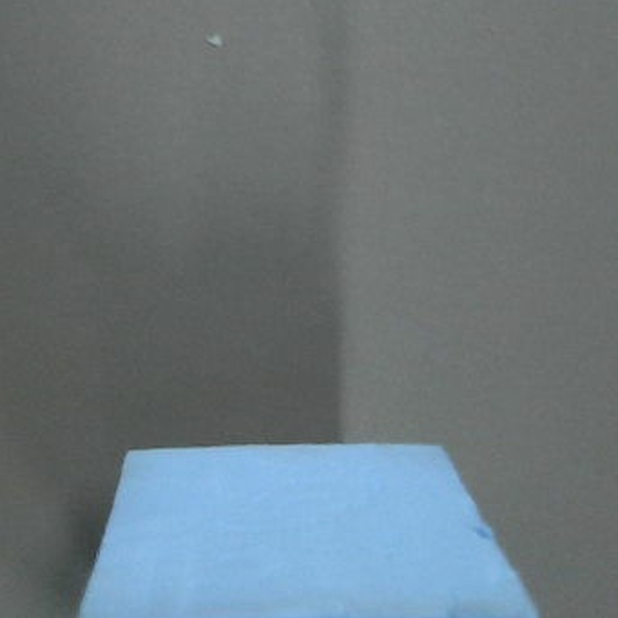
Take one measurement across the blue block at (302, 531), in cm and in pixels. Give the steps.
Actual size ≈ 6.2 cm
Edges: (106, 531), (490, 531)
Apparent size = 490 - 106 = 384 px
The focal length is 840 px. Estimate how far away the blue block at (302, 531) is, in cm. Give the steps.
Depth = focal length · actual size / apparent size = 840 · 6.2 / 384 = 13.6 cm
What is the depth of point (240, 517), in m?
0.139
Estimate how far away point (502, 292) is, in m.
0.215
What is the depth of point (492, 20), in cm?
21.6
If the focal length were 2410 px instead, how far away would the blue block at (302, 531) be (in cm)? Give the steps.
Depth = focal length · actual size / apparent size = 2410 · 6.2 / 384 = 38.9 cm
